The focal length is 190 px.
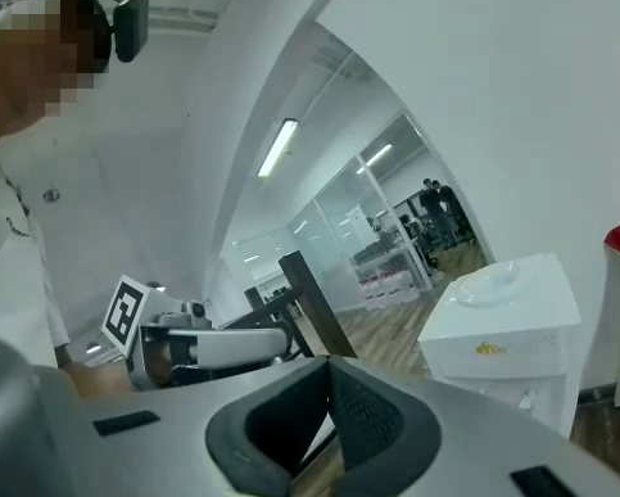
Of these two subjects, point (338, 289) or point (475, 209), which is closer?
point (475, 209)

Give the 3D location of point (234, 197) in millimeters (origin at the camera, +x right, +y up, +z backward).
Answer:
(-798, 541, -1972)

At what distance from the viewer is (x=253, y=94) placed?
104.8cm

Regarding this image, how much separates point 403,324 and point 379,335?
1.079ft

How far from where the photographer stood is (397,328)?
2063 millimetres

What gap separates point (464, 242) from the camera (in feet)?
11.439

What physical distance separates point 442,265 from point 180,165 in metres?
4.838

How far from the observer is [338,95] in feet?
8.129

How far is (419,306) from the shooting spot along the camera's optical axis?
223.7 centimetres

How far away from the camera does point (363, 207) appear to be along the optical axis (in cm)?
305.5

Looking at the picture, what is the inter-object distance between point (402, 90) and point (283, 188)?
3.667 metres

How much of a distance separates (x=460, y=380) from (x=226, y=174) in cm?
195.7

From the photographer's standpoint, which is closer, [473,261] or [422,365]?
[422,365]

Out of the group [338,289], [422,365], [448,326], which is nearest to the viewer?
[448,326]

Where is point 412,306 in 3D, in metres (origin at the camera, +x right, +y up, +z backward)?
(1.396, -0.786, -2.360)

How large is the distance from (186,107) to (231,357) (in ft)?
9.541

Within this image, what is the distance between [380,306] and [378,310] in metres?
0.127

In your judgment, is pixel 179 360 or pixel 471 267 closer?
pixel 179 360

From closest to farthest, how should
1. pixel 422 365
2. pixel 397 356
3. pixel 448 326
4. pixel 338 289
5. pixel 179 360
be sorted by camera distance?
1. pixel 179 360
2. pixel 448 326
3. pixel 422 365
4. pixel 397 356
5. pixel 338 289

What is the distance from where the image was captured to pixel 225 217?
7.442 feet

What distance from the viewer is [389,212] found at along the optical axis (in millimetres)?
2710

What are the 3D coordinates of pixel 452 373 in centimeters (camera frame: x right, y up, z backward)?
(29.5, -26.1, -29.7)

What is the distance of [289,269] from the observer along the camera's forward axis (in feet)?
4.926
